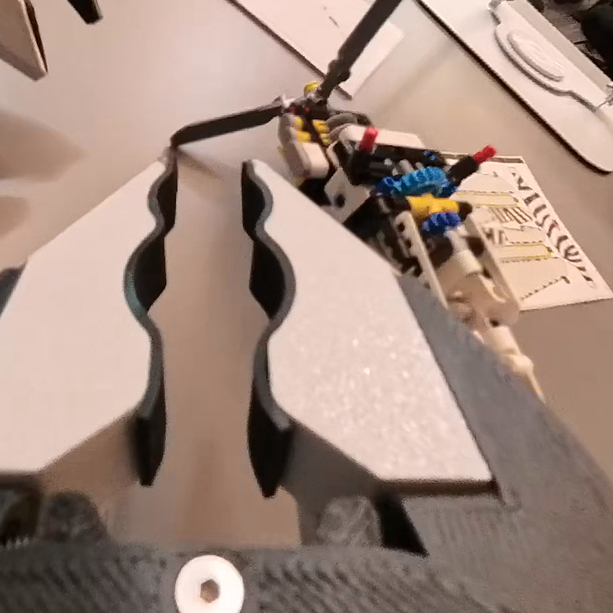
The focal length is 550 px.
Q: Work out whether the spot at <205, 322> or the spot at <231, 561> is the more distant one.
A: the spot at <205, 322>
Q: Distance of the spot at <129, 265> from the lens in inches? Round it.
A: 4 inches
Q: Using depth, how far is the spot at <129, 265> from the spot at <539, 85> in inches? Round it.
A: 19 inches
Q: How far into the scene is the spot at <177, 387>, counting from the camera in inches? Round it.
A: 7 inches
